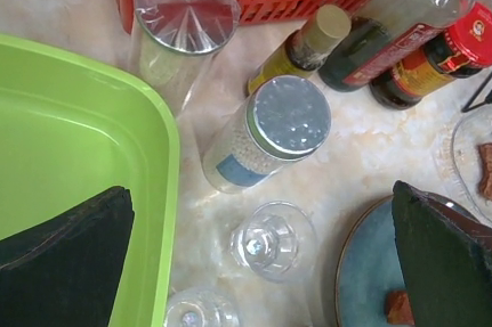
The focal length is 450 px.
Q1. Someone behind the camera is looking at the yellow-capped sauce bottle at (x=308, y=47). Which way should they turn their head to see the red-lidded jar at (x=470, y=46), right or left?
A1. Right.

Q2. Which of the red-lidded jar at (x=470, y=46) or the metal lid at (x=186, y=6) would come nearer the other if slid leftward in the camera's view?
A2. The red-lidded jar.

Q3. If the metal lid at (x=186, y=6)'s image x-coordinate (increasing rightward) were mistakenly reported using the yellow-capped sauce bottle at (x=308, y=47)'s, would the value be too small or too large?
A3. Too large.

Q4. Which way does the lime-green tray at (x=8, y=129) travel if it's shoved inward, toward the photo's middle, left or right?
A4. Right.

